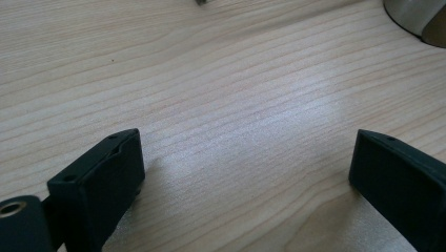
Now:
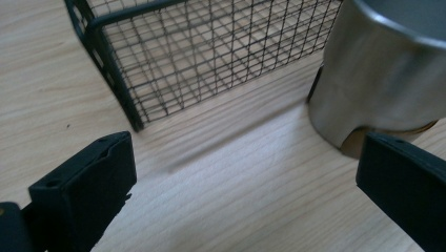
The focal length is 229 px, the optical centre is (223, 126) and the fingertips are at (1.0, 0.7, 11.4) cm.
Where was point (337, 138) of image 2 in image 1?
[416, 25]
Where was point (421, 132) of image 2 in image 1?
out of view
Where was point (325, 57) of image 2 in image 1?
out of view
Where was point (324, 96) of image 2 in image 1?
out of view
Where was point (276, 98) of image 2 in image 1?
out of view
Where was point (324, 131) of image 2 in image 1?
[401, 20]
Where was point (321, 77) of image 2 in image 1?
out of view
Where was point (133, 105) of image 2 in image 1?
out of view
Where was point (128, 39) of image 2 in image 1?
out of view
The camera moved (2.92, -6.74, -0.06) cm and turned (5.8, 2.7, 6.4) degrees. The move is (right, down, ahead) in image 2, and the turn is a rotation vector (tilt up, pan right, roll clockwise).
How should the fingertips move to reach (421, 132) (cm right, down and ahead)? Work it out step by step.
Same point in image 1: out of view, so can't triangulate
Depth by eye: about 12.0 cm
Right of the camera = (x - centre x) * depth / focal length = (421 - 223) * 12.0 / 229 = 10.4 cm
Down from the camera = (y - centre y) * depth / focal length = (132 - 126) * 12.0 / 229 = 0.3 cm
From the fingertips = (right, down, depth) - fingertips = (10.4, 0.3, 12.0) - (1.0, 0.7, 11.4) = (9.4, -0.4, 0.6) cm
If I closed now, would that point be between the fingertips? no
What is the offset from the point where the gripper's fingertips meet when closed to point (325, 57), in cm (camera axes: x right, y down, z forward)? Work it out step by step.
Same point in image 1: out of view, so can't triangulate
Depth by eye: about 12.5 cm
Right of the camera = (x - centre x) * depth / focal length = (325 - 223) * 12.5 / 229 = 5.6 cm
Down from the camera = (y - centre y) * depth / focal length = (57 - 126) * 12.5 / 229 = -3.8 cm
From the fingertips = (right, down, depth) - fingertips = (5.6, -3.8, 12.5) - (1.0, 0.7, 11.4) = (4.6, -4.5, 1.1) cm
If I closed now, would that point be between the fingertips? no
